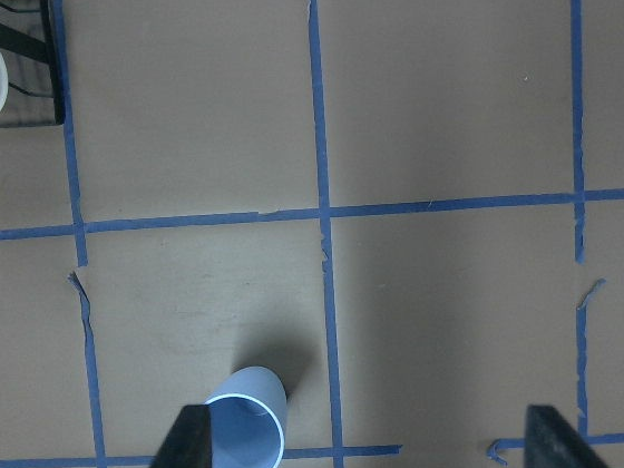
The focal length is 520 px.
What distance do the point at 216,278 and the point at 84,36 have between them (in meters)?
0.260

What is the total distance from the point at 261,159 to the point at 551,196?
275mm

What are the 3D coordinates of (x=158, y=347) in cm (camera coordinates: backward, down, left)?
(-51.3, 11.1, 15.1)

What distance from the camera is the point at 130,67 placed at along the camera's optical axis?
19.24 inches

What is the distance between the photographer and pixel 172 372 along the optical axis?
20.27 inches

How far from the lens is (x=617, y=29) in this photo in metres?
0.461

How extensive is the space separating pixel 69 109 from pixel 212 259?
0.196 m

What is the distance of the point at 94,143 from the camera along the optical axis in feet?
1.632

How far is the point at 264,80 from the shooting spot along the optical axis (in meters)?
0.483

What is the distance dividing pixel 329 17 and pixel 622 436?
0.491m

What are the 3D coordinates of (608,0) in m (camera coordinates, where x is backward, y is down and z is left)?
(-0.459, -0.213, -0.271)

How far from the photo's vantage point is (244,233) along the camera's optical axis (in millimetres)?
498

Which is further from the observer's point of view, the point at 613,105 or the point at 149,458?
the point at 149,458

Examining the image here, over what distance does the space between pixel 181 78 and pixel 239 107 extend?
0.061 metres

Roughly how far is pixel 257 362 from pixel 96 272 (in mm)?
181

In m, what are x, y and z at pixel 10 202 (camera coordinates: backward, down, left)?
(-0.507, -0.031, 0.293)

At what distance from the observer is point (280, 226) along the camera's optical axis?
19.49 inches

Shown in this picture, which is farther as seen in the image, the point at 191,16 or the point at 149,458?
the point at 149,458

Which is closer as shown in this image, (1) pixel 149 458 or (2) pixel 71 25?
(2) pixel 71 25

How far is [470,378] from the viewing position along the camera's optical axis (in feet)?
1.634

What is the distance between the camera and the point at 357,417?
0.508m
